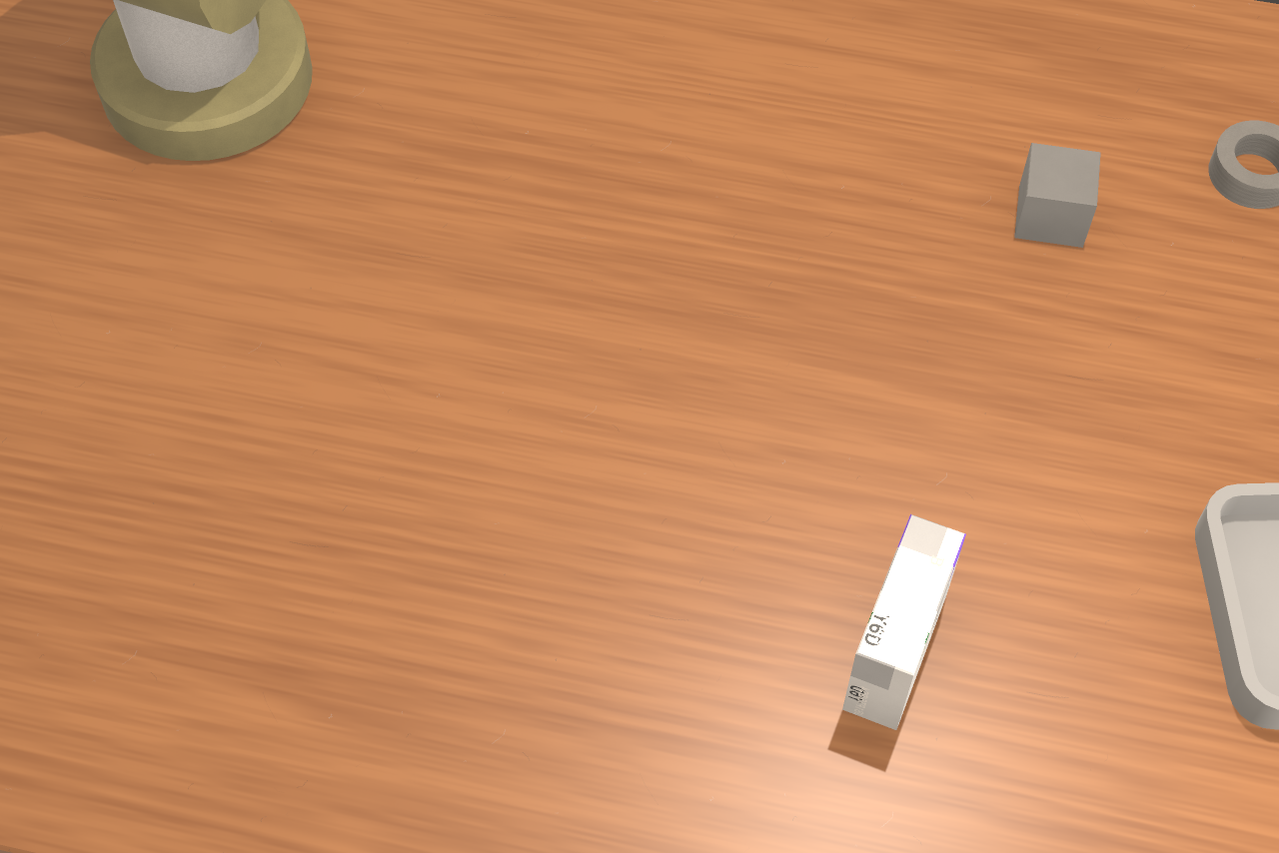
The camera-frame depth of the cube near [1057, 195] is 1.037 m.
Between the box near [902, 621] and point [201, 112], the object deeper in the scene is point [201, 112].
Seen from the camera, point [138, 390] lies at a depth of 1.018 m.
